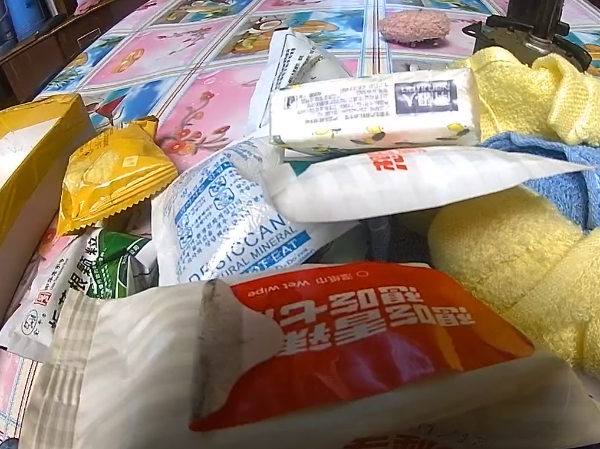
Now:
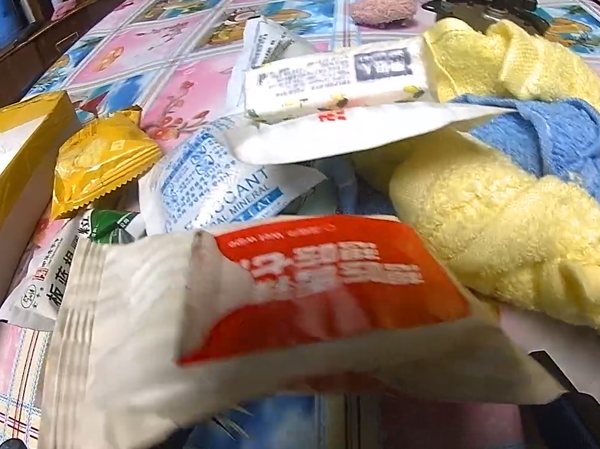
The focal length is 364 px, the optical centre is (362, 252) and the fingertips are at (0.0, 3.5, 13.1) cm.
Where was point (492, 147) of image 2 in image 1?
[539, 196]
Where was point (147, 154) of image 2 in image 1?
[161, 173]
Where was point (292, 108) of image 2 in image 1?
[323, 138]
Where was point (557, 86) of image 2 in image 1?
out of view
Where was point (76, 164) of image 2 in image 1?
[85, 178]
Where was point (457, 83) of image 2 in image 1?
[498, 118]
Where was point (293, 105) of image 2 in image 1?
[324, 135]
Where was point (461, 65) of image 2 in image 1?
[505, 99]
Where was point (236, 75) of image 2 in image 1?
[260, 89]
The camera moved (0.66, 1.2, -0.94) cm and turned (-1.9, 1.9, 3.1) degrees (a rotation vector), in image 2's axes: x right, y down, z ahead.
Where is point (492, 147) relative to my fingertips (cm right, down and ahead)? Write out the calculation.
Same point in image 1: (539, 196)
Lens distortion: too large to triangulate
Depth by eye ≈ 11.4 cm
Right of the camera ≈ 4.4 cm
Down from the camera ≈ -3.5 cm
From the fingertips = (right, down, depth) - fingertips = (4.4, -3.5, 11.4) - (0.0, 3.5, 13.1) = (4.4, -7.0, -1.7) cm
Would closing now pinch that exact spot? no
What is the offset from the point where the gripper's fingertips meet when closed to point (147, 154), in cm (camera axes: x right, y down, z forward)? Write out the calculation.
Same point in image 1: (161, 173)
Lens distortion: too large to triangulate
Depth by eye ≈ 14.5 cm
Right of the camera ≈ -10.1 cm
Down from the camera ≈ -4.6 cm
From the fingertips = (right, down, depth) - fingertips = (-10.1, -4.6, 14.5) - (0.0, 3.5, 13.1) = (-10.1, -8.1, 1.4) cm
Would closing now pinch that exact spot? no
